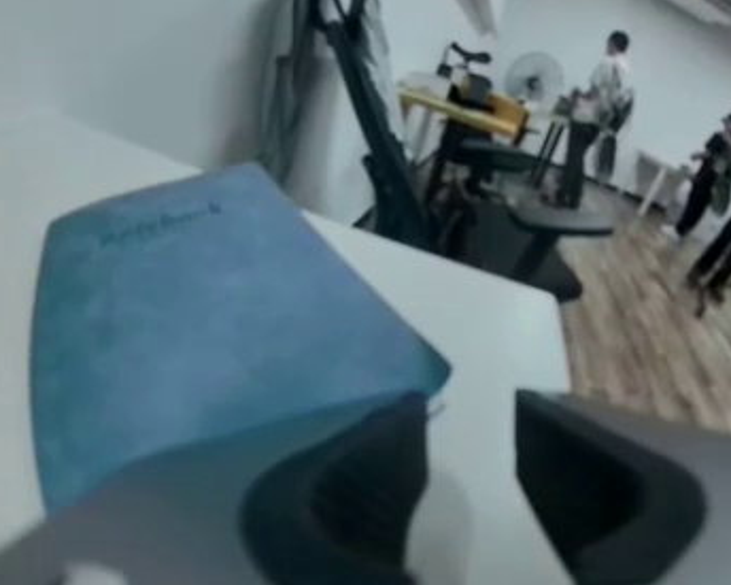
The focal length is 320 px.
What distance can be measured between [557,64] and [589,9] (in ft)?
3.18

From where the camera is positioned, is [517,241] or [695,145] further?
[695,145]

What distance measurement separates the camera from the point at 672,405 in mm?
1036

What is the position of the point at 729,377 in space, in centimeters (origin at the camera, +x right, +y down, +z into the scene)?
(204.3, 64.6, 111.0)

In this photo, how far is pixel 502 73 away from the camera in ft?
10.41

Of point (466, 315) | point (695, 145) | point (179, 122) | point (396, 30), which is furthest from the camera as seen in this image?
point (695, 145)

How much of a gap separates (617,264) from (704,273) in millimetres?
1090

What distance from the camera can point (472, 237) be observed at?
0.85 m

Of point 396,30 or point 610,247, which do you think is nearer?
point 396,30

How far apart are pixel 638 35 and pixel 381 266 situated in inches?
189.84

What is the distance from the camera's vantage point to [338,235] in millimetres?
243

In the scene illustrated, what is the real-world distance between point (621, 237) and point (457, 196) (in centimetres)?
258.3

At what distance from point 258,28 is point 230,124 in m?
0.20

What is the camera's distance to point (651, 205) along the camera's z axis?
10.257ft

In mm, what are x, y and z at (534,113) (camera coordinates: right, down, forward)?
(1435, -1587, 2267)

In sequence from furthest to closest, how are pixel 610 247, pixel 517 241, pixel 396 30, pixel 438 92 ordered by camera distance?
pixel 610 247 → pixel 438 92 → pixel 396 30 → pixel 517 241

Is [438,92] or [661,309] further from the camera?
[661,309]

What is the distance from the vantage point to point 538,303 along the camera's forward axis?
21.1 centimetres

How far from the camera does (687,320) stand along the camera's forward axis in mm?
1478

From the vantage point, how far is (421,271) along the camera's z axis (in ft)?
0.74

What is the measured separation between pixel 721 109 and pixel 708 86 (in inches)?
15.79

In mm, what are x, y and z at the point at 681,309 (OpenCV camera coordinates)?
(2155, 227, 1559)

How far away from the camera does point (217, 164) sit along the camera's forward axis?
64.5 centimetres
